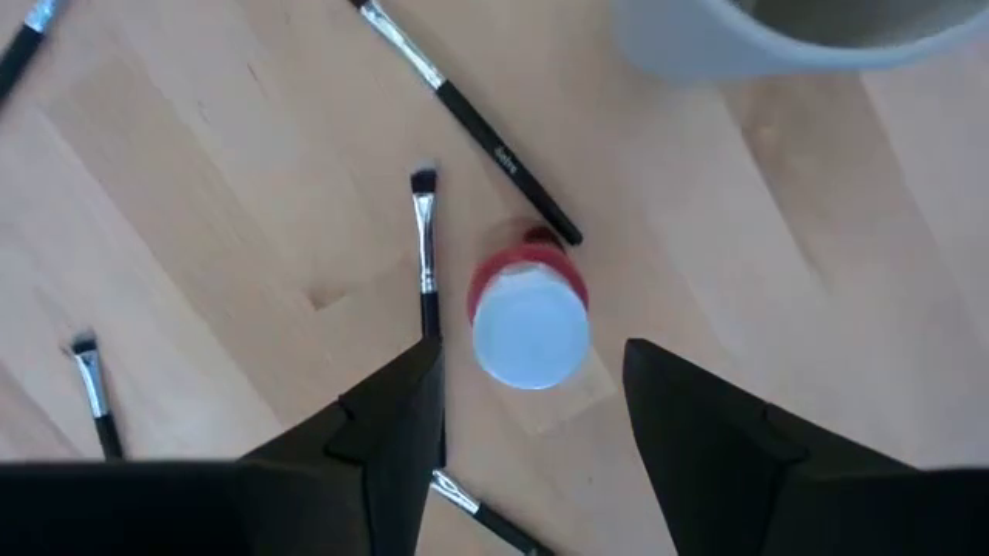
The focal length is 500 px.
> How far are the gripper fingertips from the red paint bottle located at [529, 320] (meters)? Reply in plain English.
The red paint bottle located at [529, 320] is 0.009 m away.
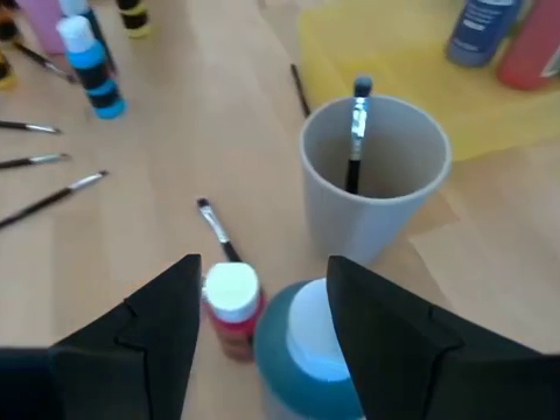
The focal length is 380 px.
> How far are the gripper fingertips from the small red bottle located at [233, 306] (meters)? Reply in plain English.
The small red bottle located at [233, 306] is 0.077 m away.
